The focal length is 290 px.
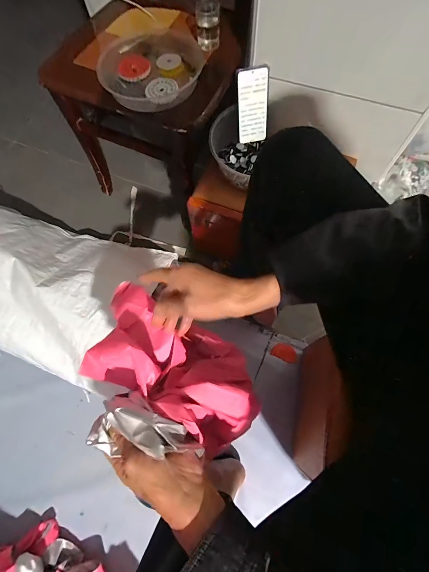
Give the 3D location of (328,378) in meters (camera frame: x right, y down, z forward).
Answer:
(0.324, 0.267, 0.819)

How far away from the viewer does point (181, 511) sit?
0.29 metres

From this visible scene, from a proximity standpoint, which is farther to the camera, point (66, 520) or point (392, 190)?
point (392, 190)

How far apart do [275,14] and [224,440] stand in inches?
30.83

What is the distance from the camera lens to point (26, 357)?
0.75m

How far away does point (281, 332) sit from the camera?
862 millimetres

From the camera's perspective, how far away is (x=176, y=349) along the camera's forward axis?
0.44m

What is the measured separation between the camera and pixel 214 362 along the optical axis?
530 mm

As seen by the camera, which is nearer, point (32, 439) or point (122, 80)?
point (122, 80)

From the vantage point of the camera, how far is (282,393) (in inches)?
31.90

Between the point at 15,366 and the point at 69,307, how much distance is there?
0.32 m

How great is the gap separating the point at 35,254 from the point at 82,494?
65.0 cm

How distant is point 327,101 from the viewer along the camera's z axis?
67.2 centimetres

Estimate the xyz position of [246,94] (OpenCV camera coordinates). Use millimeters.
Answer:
(74, -443, 682)

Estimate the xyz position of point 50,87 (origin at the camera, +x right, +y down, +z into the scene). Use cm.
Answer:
(-38.6, -46.4, 67.6)

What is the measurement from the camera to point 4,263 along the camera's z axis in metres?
0.71

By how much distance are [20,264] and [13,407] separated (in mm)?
426

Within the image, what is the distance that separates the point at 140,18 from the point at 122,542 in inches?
51.53

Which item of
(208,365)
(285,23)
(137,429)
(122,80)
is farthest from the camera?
(122,80)

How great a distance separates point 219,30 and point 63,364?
0.91 m

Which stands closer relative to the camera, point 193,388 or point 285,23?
point 193,388

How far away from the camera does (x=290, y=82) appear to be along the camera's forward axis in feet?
2.21

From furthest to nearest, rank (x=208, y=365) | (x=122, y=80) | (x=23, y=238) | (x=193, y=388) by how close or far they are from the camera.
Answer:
(x=23, y=238), (x=122, y=80), (x=208, y=365), (x=193, y=388)
